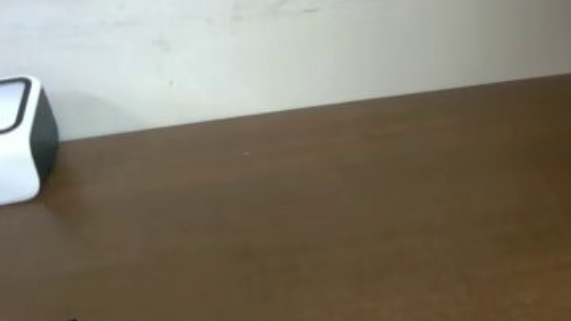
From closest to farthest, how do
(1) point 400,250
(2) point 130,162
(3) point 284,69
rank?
(1) point 400,250 < (2) point 130,162 < (3) point 284,69

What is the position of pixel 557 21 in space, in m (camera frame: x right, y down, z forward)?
(0.331, -0.169, 0.602)

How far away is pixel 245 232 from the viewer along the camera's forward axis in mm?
425

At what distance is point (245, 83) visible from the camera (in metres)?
0.618

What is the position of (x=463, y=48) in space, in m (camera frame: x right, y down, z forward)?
(0.218, -0.136, 0.612)

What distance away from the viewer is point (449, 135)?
0.530m

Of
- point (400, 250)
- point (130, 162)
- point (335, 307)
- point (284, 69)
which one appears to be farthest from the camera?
point (284, 69)

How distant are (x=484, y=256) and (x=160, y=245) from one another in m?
0.253

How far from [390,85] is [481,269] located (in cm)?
32.7

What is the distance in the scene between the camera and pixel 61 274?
1.350 ft

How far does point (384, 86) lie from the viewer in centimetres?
63.0

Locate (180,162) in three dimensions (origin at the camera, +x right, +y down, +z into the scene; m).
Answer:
(-0.109, 0.003, 0.551)

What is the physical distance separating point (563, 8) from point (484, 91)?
0.440 feet

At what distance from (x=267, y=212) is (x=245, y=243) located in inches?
1.82

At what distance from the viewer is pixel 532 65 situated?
0.627 meters

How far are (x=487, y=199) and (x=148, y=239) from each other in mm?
286

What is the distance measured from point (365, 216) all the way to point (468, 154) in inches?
5.59

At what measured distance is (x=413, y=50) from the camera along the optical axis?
1.998ft

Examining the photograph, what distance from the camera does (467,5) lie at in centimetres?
58.7

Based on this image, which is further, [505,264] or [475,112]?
[475,112]

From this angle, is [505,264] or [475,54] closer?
[505,264]

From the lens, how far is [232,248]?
1.346ft

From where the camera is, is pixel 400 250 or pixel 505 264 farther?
pixel 400 250
